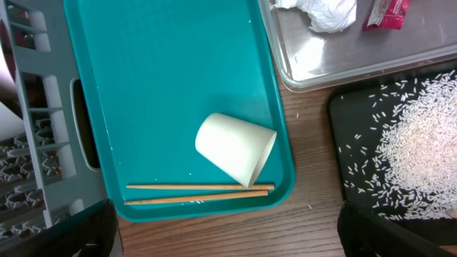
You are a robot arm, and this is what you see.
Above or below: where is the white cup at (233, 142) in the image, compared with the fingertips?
In the image, the white cup at (233, 142) is above the fingertips.
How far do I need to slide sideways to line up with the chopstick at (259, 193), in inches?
My estimate is 1.7 inches right.
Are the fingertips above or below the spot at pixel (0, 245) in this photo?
The fingertips appear above the spot at pixel (0, 245) in the photo.
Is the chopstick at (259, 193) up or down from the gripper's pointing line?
The gripper should go down.
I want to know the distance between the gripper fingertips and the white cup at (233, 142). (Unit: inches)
approx 7.1 inches
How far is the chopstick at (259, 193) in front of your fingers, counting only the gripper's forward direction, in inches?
Approximately 7.2 inches.
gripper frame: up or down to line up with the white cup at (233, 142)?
It's down in the gripper's frame.
